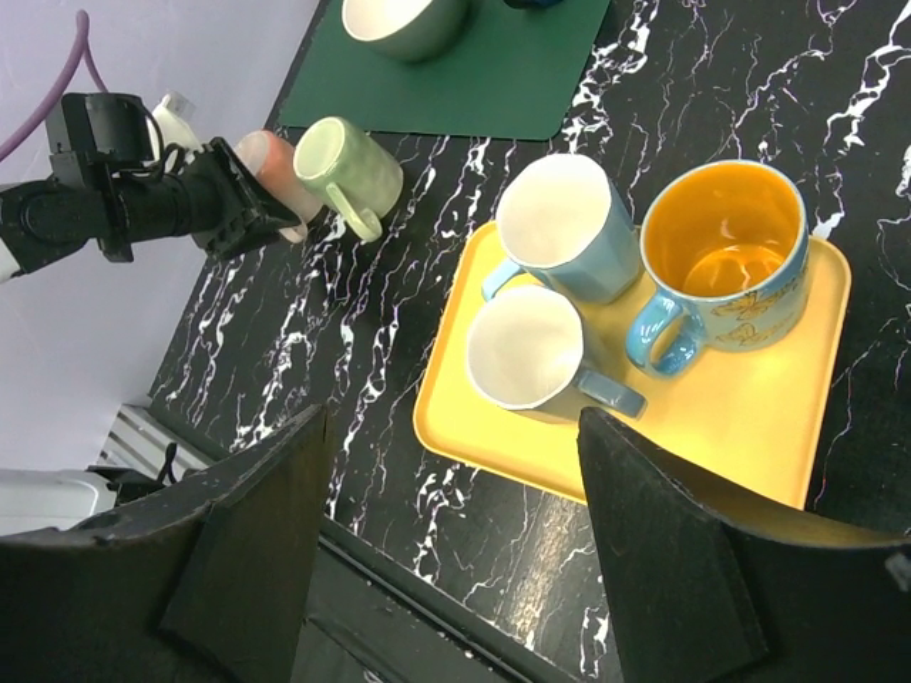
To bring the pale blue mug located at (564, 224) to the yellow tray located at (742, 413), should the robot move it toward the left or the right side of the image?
right

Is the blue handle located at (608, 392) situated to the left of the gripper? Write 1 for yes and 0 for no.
0

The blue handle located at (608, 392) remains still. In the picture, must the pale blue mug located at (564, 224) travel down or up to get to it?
down

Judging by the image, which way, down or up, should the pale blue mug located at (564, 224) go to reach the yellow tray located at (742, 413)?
down

